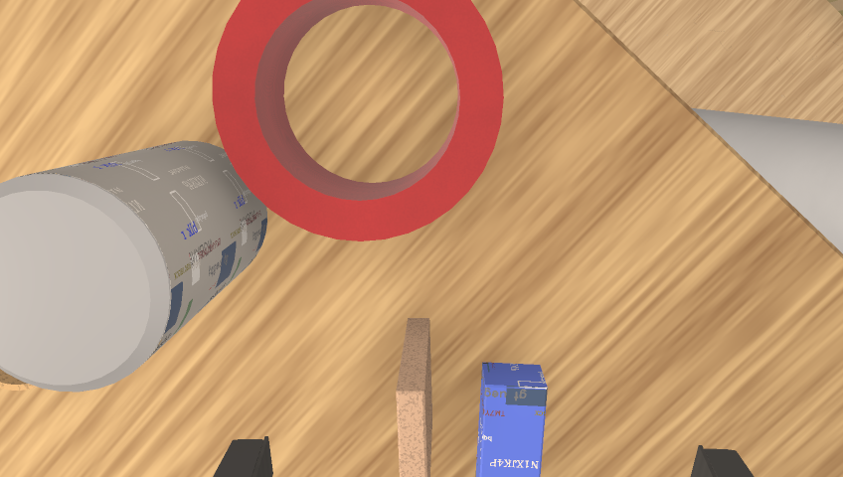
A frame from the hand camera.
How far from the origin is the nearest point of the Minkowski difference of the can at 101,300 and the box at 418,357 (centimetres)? 7.4 centimeters
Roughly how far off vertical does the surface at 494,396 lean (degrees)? 90 deg
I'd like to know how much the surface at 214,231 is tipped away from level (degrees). 90 deg
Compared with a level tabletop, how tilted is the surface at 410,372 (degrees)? 90 deg
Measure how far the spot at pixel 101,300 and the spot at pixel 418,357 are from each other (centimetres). 12.3 centimeters
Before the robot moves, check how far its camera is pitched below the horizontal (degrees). 77 deg
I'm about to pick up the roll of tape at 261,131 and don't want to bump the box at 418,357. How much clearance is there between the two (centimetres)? 4.9 centimeters
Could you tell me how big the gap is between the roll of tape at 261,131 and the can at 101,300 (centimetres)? 0.8 centimeters
